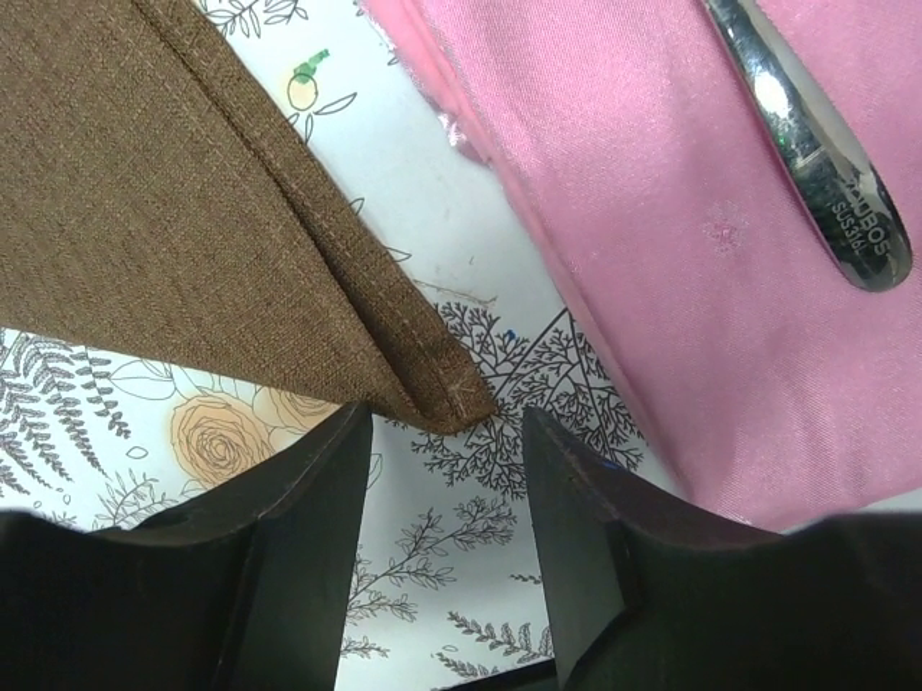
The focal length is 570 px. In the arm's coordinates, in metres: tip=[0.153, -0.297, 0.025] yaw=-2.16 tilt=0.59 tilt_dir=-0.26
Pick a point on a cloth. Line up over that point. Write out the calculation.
Cloth: pixel (767, 377)
Spot straight below the gripper: (445, 416)
Offset right in the image ≈ 0.075 m
Offset up in the image ≈ 0.020 m
Image right, in the arm's axes = (cos(yaw), sin(yaw)) = (cos(-2.16), sin(-2.16)) = (-0.556, -0.831)
Image up, in the arm's axes = (-sin(yaw), cos(yaw)) = (0.831, -0.556)
Move = offset right × image right + offset up × image up = 0.075 × (-0.556, -0.831) + 0.020 × (0.831, -0.556) = (-0.025, -0.073) m
Target = tip + move = (0.153, -0.297) + (-0.025, -0.073) = (0.128, -0.370) m
Distance to move = √((-0.025)² + (-0.073)²) = 0.077 m
Lined up before the move (within 0.02 m)? 0.077 ≥ 0.02, so no
